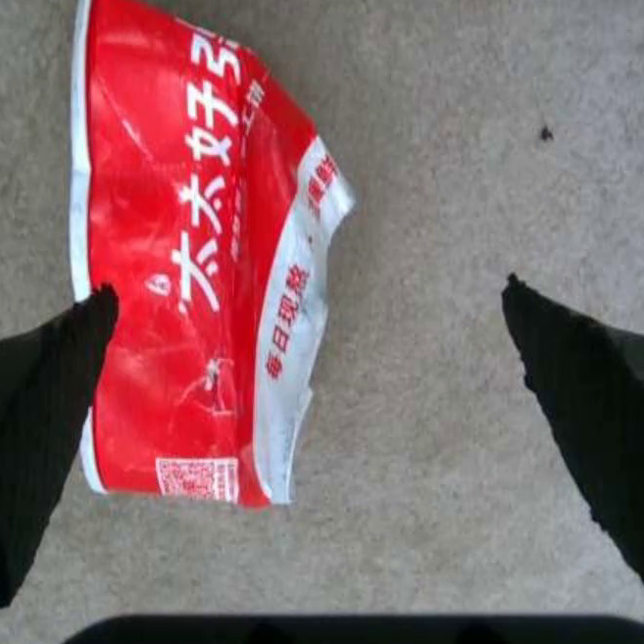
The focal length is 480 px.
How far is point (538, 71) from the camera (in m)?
0.209
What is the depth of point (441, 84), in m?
0.203
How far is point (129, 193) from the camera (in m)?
0.178
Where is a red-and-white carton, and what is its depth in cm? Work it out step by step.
Location: (195, 246)
Opposite edges: (69, 238), (331, 242)
Size in pixels = √((331 − 69)² + (242 − 238)²) = 262 px
Actual size ≈ 9.7 cm
Distance from the camera = focal length × actual size ÷ size in pixels = 480 × 9.7 ÷ 262 = 17.8 cm
